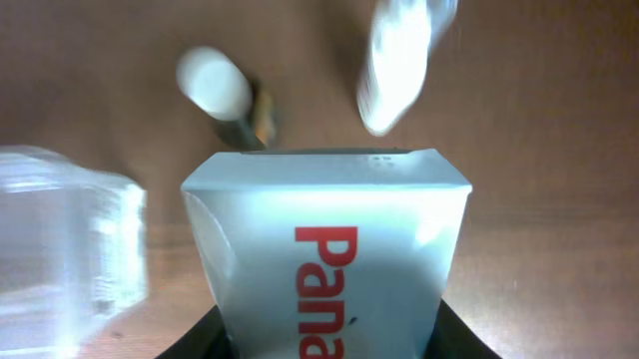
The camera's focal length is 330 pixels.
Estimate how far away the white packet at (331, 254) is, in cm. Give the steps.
Actual size ~ 4.8 cm
Edges: (201, 257), (452, 253)
Size in the image = sqrt((452 - 201)**2 + (257 - 253)**2) = 251 px
Depth = focal length * actual size / size in the image = 330 * 4.8 / 251 = 6.3 cm
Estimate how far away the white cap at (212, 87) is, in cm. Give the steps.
Actual size ~ 2.9 cm
Edges: (196, 104), (234, 66)
Size in the image = sqrt((234 - 196)**2 + (104 - 66)**2) = 54 px
Depth = focal length * actual size / size in the image = 330 * 2.9 / 54 = 17.7 cm
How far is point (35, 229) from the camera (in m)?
0.29
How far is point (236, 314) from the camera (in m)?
0.07
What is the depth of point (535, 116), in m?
0.27
